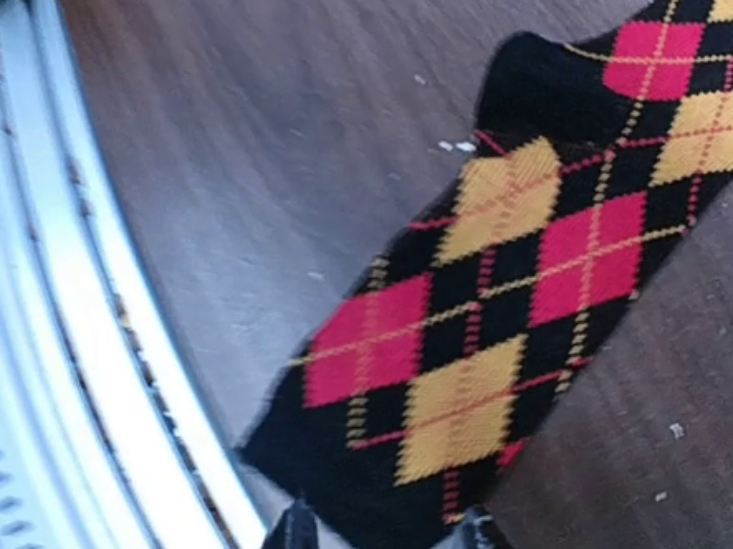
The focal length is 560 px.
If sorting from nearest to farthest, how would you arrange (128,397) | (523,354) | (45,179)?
(523,354) → (128,397) → (45,179)

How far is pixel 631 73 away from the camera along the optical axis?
183mm

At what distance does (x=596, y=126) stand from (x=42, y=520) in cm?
26.6

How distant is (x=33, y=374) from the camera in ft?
0.669

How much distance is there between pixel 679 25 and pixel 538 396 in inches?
6.01

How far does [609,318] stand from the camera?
0.173 m

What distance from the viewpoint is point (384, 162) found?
7.76 inches

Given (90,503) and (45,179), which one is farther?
(45,179)

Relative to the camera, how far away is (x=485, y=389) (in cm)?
17.6

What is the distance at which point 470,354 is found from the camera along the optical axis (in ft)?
0.589

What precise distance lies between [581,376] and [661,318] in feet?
0.112

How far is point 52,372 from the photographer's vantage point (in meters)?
0.203

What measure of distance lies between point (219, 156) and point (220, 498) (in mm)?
128

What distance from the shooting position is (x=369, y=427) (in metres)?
0.181

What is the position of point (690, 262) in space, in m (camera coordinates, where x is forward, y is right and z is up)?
(0.173, 0.113, 0.003)

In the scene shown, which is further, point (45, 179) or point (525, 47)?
point (45, 179)

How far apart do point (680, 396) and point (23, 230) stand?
0.270m

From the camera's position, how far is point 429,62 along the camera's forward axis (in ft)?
0.658

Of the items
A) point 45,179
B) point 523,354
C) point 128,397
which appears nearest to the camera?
point 523,354

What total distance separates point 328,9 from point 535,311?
144 millimetres

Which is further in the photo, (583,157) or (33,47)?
(33,47)

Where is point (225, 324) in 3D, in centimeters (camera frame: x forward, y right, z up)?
(19.7, -5.0, -1.8)

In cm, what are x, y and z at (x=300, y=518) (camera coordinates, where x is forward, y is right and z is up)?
(8.9, -1.1, -4.2)
